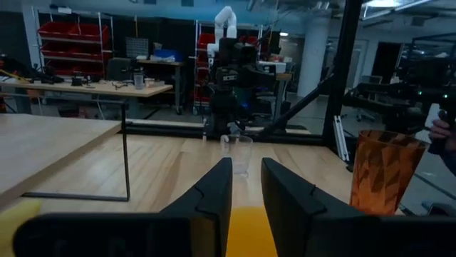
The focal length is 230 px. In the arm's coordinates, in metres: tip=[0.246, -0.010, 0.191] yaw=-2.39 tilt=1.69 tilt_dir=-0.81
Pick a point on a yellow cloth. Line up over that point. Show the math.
Yellow cloth: at (251, 240)
Where the gripper would land: below the image
Error right in the image ≈ 0.024 m
Error up in the image ≈ 0.115 m
Image right, in the arm's axes = (cos(yaw), sin(yaw)) = (cos(-2.39), sin(-2.39)) = (-0.731, -0.683)
Image up, in the arm's axes = (-sin(yaw), cos(yaw)) = (0.683, -0.731)
Move = error right × image right + error up × image up = 0.024 × (-0.731, -0.683) + 0.115 × (0.683, -0.731) = (0.061, -0.100) m
New position = tip + move = (0.246, -0.010) + (0.061, -0.100) = (0.307, -0.110) m
Distance to move = √(0.061² + (-0.100)²) = 0.117 m
Lined up already (within 0.02 m)? 0.117 ≥ 0.02, so no
